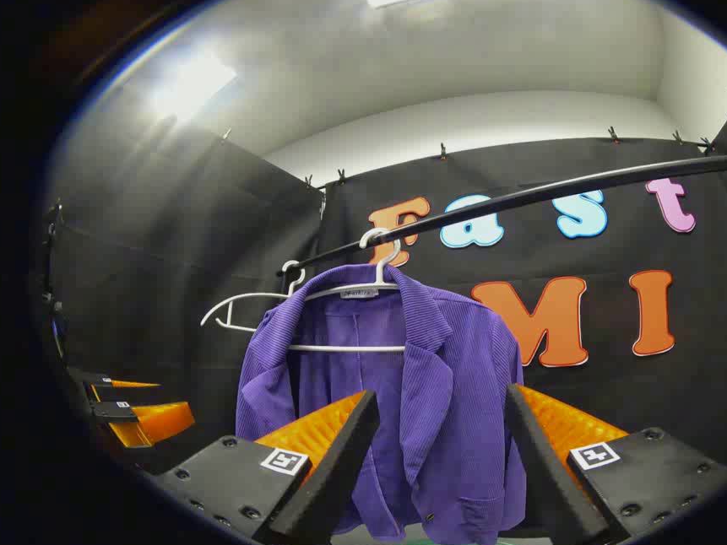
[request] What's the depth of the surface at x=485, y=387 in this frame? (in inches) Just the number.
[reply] 12.3
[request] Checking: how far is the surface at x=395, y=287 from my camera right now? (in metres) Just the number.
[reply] 0.395
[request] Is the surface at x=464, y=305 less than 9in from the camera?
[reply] no
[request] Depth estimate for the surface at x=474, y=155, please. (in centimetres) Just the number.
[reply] 110.6
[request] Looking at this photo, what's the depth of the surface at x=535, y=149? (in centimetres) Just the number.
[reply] 95.5
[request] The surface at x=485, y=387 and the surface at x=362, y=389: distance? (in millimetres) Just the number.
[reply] 173
